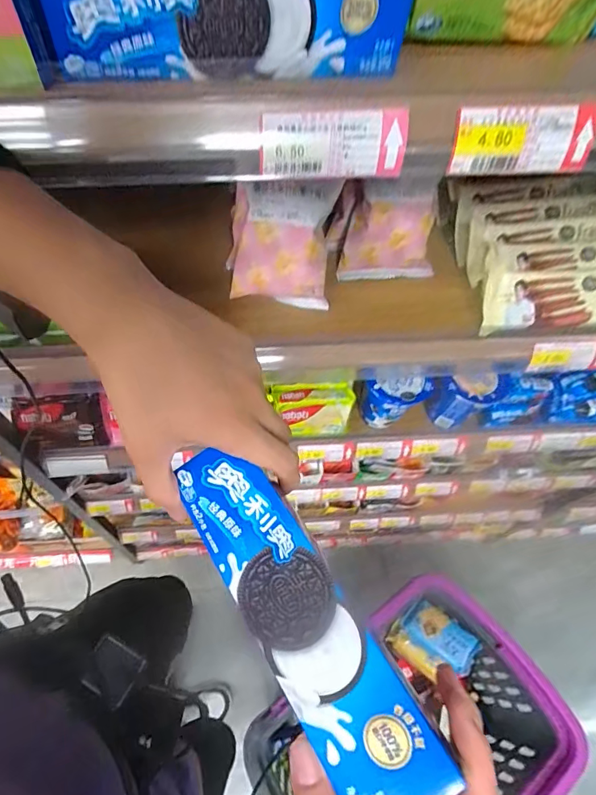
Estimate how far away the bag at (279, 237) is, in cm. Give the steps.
Opposite edges: (286, 182), (286, 305)
Real size ≈ 13.4 cm
Size in pixels = 305 − 182 = 123 px
Focal length ≈ 430 px
Distance from the camera = focal length × real size ÷ size in pixels = 430 × 13.4 ÷ 123 = 46.8 cm
